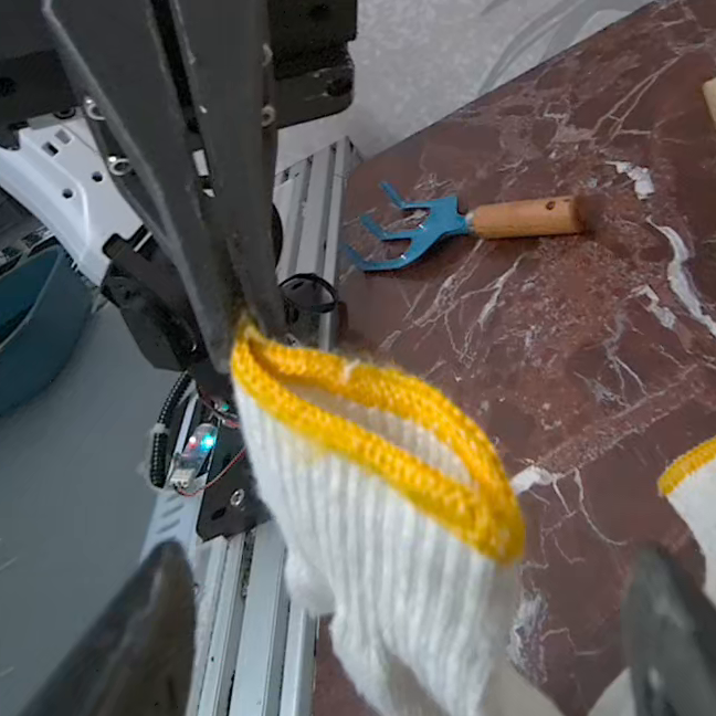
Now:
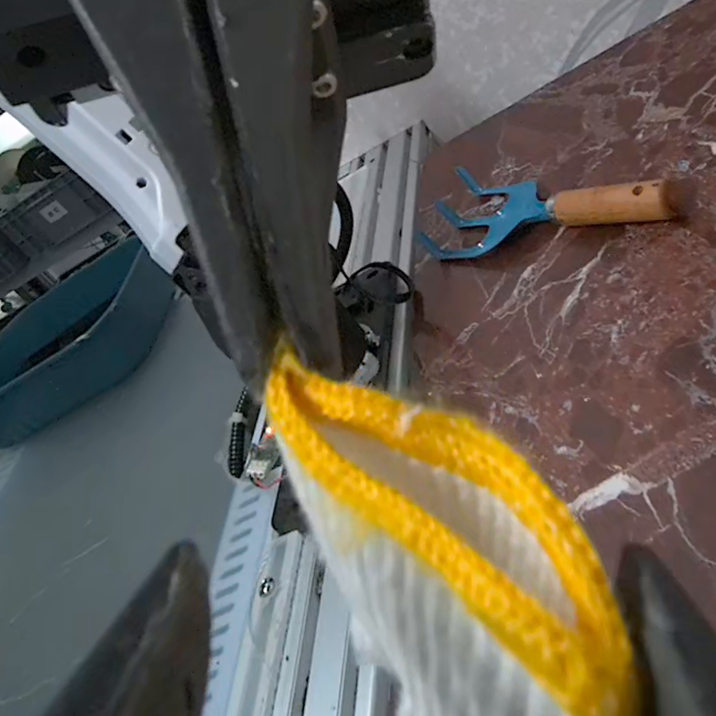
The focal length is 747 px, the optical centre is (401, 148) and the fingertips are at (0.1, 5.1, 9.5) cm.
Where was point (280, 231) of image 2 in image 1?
[241, 229]
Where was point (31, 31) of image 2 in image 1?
[7, 64]
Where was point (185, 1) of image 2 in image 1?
[161, 43]
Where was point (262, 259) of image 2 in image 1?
[227, 251]
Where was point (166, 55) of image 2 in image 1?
[146, 87]
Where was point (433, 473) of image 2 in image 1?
[368, 412]
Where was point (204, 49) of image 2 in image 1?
[178, 82]
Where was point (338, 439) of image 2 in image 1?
[294, 387]
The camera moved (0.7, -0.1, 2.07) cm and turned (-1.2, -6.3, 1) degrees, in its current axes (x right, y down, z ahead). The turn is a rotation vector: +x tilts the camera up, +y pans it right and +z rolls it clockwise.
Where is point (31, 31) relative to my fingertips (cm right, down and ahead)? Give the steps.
In image 1: (7, 64)
Lens distortion: small
With the camera's turn undone = (7, 64) rotated by (1.2, 6.3, -1) degrees = (104, 59)
Parallax in x = 104 - 31 = 73 px
Pixels from centre = 104 - 401 = -297 px
Depth = (focal length * move right - pixels from centre * move ahead) / parallax = (747 * 0.7 - (-297) * 2.07) / 73 = (522.9 - (-614.79)) / 73 = 1137.69 / 73 = 15.6 cm
Right of the camera = (x - centre x) * depth / focal length = (31 - 401) * 15.6 / 747 = -7.7 cm
Down from the camera = (y - centre y) * depth / focal length = (31 - 148) * 15.6 / 747 = -2.4 cm
Offset = (right, down, depth) - fingertips = (-7.7, -2.4, 15.6) - (0.1, 5.1, 9.5) = (-7.8, -7.5, 6.1) cm
Is that point where the fingertips would close? no
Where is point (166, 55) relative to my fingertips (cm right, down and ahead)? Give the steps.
In image 1: (146, 87)
Lens distortion: small
With the camera's turn undone = (146, 87) rotated by (1.2, 6.3, -1) degrees = (233, 77)
Parallax in x = 233 - 166 = 67 px
Pixels from centre = 233 - 401 = -168 px
Depth = (focal length * move right - pixels from centre * move ahead) / parallax = (747 * 0.7 - (-168) * 2.07) / 67 = (522.9 - (-347.76)) / 67 = 870.66 / 67 = 13.0 cm
Right of the camera = (x - centre x) * depth / focal length = (166 - 401) * 13.0 / 747 = -4.1 cm
Down from the camera = (y - centre y) * depth / focal length = (55 - 148) * 13.0 / 747 = -1.6 cm
Offset = (right, down, depth) - fingertips = (-4.1, -1.6, 13.0) - (0.1, 5.1, 9.5) = (-4.2, -6.7, 3.5) cm
Is that point where the fingertips would close? no
